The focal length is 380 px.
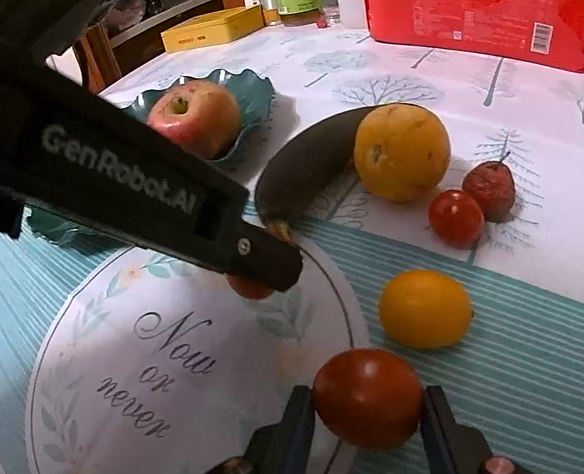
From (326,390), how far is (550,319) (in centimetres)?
10.9

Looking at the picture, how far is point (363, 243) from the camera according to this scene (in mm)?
189

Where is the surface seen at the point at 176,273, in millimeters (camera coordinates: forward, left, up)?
(206, 67, -19)

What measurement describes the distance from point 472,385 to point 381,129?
0.428 feet

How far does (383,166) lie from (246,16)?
0.553 meters

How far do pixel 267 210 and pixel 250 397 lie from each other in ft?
0.310

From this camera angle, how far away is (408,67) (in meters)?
0.351

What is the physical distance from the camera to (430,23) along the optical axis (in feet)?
1.218

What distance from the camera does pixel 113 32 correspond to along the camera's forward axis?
1206 millimetres

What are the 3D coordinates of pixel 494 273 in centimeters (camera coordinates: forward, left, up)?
(15.8, -9.6, -1.5)

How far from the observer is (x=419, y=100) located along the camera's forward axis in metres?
0.292

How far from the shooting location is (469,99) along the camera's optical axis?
28.4cm

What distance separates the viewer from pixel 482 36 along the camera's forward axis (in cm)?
35.3

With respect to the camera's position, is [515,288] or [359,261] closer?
[515,288]

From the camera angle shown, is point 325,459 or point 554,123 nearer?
point 325,459

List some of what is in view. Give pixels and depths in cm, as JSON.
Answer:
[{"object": "yellow tin", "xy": [209, 30], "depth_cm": 57.6}]

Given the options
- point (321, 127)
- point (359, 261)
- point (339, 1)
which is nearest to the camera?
point (359, 261)

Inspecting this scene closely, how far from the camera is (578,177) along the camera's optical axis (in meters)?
0.194
